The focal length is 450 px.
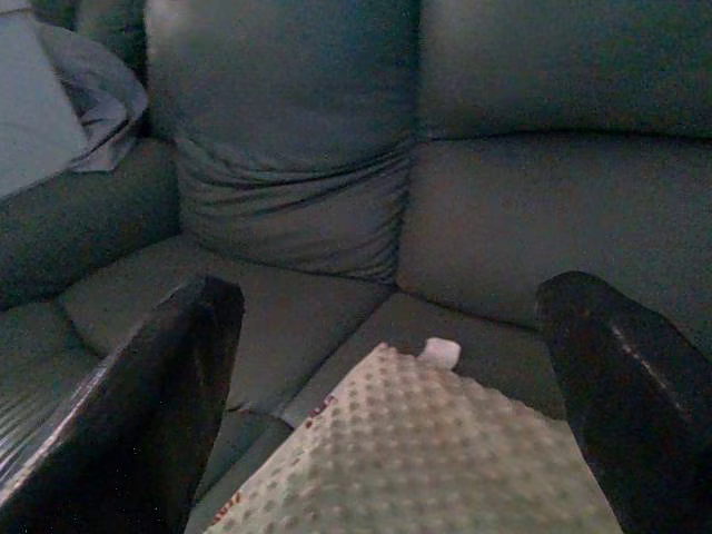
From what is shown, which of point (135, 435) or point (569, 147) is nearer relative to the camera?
point (135, 435)

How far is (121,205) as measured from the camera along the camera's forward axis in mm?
890

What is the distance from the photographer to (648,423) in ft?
0.213

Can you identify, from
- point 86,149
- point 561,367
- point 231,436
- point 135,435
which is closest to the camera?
point 135,435

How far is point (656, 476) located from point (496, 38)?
22.54 inches

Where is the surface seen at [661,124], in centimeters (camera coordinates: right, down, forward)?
(33.9, -15.4, 49.5)

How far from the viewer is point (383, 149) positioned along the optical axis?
69.8cm

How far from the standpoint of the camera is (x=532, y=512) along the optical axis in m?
0.335

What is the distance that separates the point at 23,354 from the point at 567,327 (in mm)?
811

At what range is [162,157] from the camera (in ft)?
3.143

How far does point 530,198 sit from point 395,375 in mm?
291

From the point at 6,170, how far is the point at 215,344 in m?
0.982

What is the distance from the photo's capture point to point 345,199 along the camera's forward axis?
2.390 feet

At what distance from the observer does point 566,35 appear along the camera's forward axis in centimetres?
49.1

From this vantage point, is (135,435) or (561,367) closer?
(135,435)

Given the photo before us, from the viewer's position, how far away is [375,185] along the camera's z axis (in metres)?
0.715

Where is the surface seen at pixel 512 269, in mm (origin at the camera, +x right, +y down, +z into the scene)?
(206, 9, 592)

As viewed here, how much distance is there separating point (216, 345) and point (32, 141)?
99.3 centimetres

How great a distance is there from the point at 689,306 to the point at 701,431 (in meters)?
0.545

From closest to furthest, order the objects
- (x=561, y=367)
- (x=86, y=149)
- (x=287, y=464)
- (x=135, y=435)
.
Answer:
(x=135, y=435) → (x=561, y=367) → (x=287, y=464) → (x=86, y=149)

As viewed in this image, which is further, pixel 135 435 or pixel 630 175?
pixel 630 175

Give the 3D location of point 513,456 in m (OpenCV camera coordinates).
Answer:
(0.133, 0.164, 0.377)

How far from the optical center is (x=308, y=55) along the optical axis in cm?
65.0
